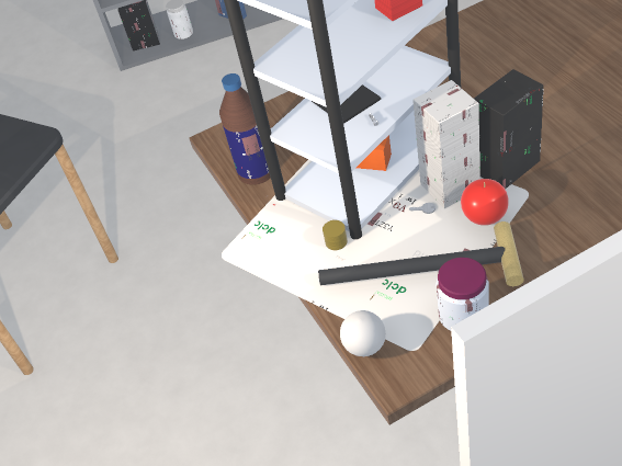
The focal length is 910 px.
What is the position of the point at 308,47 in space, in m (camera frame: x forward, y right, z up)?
(1.381, -0.003, 0.280)

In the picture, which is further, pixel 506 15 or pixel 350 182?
pixel 506 15

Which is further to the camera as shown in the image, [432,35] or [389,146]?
[432,35]

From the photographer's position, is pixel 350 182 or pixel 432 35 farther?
pixel 432 35

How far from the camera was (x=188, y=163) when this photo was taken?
272.3 cm

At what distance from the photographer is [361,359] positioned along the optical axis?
4.385 ft

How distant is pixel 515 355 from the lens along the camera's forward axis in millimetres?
852

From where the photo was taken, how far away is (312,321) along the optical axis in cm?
227.1

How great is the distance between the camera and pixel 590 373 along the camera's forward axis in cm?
96.3

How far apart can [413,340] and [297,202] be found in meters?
0.345

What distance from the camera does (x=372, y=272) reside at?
55.61 inches

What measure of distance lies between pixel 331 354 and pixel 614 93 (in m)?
0.933

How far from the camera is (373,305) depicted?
1397mm

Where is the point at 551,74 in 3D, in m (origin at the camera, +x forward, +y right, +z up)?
(1.685, 0.447, 0.296)

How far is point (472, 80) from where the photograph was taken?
67.18 inches

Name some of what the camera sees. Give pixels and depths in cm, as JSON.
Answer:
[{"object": "bottle", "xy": [242, 133], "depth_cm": 151.9}, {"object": "box", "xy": [447, 141], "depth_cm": 139.9}, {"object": "hammer", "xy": [433, 262], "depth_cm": 140.4}]

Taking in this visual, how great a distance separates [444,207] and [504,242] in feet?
0.449

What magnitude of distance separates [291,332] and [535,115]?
1.004 m
